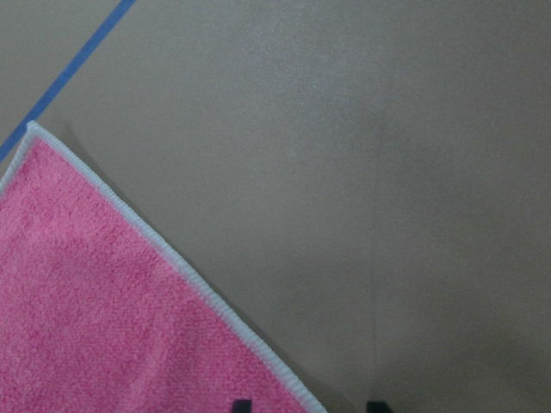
What depth would a depth sensor at the camera report for the surface at <306, 327>? In inches, please.
Approximately 6.6 inches.
Find the depth of the surface at <116, 371>. In inches, please.
Approximately 7.5 inches.
Need depth of the surface at <184, 271> from the camera. In inches, please.
Approximately 7.6 inches.
